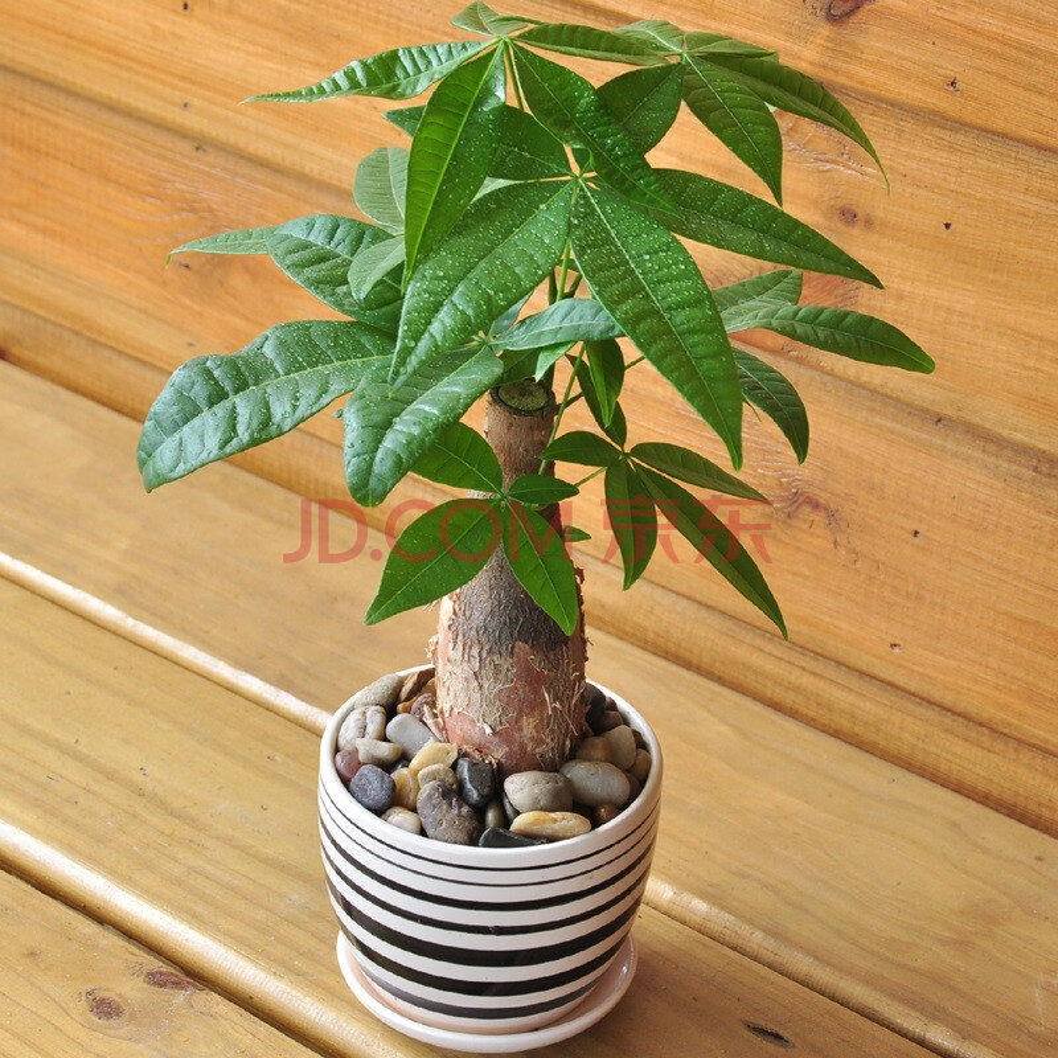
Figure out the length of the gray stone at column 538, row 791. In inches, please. 1.0 inches.
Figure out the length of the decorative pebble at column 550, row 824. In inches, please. 1.1 inches.
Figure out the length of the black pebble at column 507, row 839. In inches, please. 1.0 inches.
